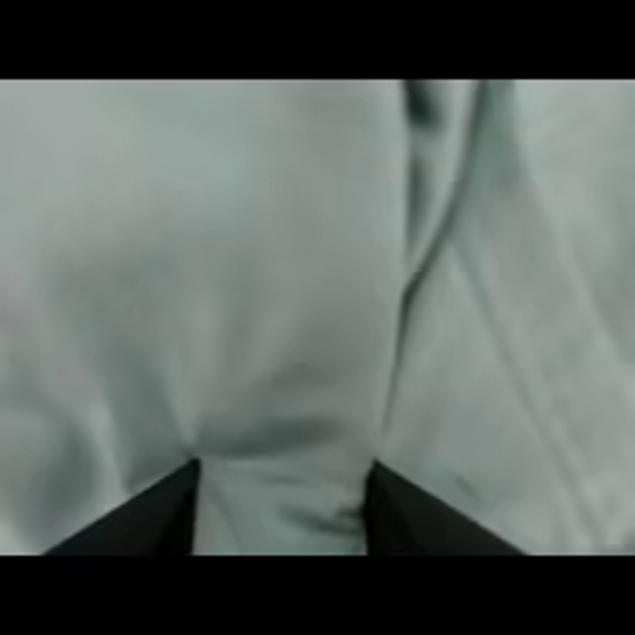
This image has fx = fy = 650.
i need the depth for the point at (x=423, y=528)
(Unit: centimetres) It's roughly 14.6 cm from the lens.
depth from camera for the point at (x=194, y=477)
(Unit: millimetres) I'd say 183 mm.
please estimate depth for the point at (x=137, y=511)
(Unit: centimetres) The point at (x=137, y=511) sits about 15.2 cm away.
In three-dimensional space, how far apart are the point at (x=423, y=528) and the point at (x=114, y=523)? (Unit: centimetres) Estimated: 6.9 cm.
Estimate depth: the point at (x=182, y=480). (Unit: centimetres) About 17.5 cm.
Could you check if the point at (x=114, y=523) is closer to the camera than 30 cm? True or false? true
